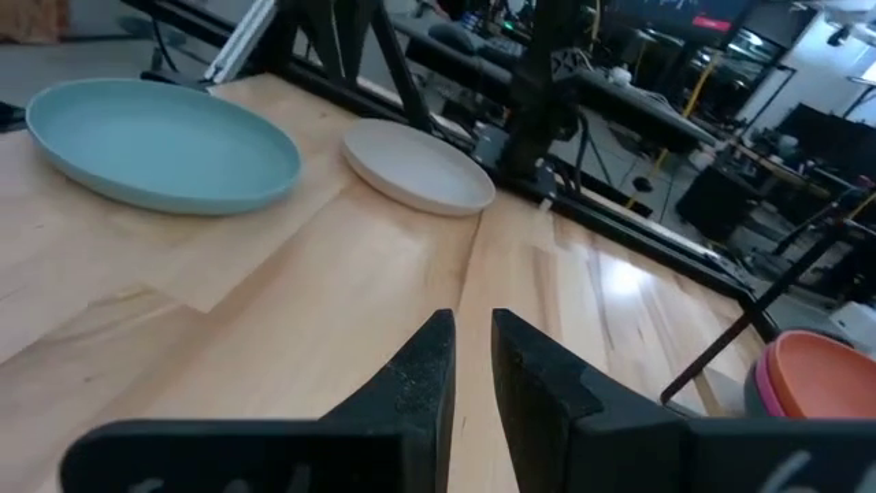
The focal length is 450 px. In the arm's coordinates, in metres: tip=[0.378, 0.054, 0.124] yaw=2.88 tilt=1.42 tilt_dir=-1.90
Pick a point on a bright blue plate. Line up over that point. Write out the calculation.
Bright blue plate: at (166, 148)
Going straight down, the gripper lands: below the image
Offset right in the image ≈ -0.192 m
Offset up in the image ≈ 0.260 m
Image right, in the arm's axes = (cos(yaw), sin(yaw)) = (cos(2.88), sin(2.88)) = (-0.966, 0.259)
Image up, in the arm's axes = (-sin(yaw), cos(yaw)) = (-0.259, -0.966)
Move = offset right × image right + offset up × image up = -0.192 × (-0.966, 0.259) + 0.260 × (-0.259, -0.966) = (0.118, -0.301) m
Target = tip + move = (0.378, 0.054) + (0.118, -0.301) = (0.496, -0.247) m
Length of the move = √(0.118² + (-0.301)²) = 0.323 m
Lined up before moving (within 0.02 m)? 0.323 ≥ 0.02, so no
